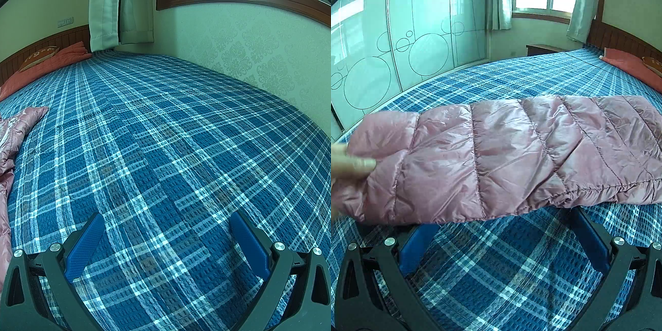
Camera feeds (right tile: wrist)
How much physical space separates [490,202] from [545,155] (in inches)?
1.94

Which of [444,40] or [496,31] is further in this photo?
[496,31]

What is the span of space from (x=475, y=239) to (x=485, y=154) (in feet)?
0.18

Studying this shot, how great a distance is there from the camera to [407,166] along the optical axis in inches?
3.80

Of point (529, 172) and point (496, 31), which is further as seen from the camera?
point (496, 31)

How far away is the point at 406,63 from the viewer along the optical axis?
3.581 feet

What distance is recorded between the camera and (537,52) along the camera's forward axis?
114.3 cm

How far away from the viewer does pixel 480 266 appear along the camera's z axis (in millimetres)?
79

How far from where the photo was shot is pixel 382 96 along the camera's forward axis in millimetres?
1100

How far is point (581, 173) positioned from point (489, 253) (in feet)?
0.25

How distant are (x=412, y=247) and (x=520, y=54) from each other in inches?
81.68

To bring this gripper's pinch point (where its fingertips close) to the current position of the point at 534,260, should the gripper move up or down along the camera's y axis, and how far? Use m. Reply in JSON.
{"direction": "down", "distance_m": 0.023}

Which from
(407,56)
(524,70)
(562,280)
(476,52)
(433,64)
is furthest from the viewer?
(476,52)

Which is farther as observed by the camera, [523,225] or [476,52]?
[476,52]

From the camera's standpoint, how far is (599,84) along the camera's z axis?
0.31 m

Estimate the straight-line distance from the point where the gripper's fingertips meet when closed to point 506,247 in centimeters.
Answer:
4.6

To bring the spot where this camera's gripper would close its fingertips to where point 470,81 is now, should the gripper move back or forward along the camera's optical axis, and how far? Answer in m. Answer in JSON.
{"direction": "forward", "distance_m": 0.103}

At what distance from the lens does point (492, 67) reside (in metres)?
0.30

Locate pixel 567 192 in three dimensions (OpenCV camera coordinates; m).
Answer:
(0.041, 0.016, 0.083)

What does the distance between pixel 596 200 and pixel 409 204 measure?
11.8 centimetres

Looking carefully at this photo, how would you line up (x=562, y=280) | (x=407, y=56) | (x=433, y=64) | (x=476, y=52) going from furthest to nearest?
(x=476, y=52)
(x=433, y=64)
(x=407, y=56)
(x=562, y=280)

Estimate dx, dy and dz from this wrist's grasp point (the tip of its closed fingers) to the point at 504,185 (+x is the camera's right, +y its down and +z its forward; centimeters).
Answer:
(-0.3, -2.3, -4.1)

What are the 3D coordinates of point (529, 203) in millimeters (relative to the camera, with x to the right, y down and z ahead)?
(19, 22, 86)

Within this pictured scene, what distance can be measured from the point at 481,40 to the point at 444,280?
2273 mm

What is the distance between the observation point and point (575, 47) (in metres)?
1.10

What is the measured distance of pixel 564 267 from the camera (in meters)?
0.08

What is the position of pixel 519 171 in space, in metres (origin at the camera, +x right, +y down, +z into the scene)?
(0.014, 0.004, 0.095)
